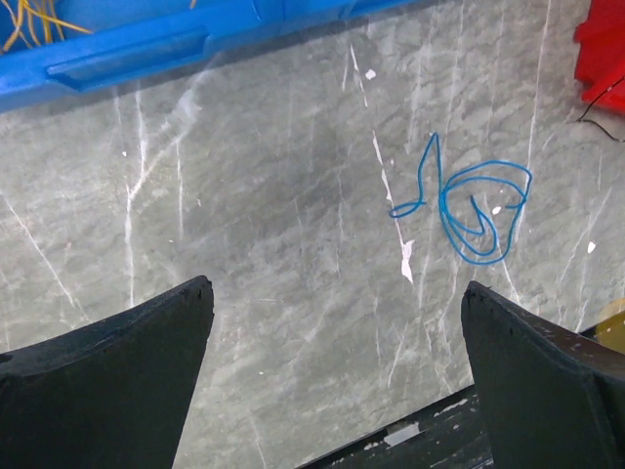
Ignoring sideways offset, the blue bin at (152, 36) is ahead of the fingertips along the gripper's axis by 11.6 cm.
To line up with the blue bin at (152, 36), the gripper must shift left.
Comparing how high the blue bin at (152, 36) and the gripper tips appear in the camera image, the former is higher.
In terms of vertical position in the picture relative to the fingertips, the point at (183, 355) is further down.
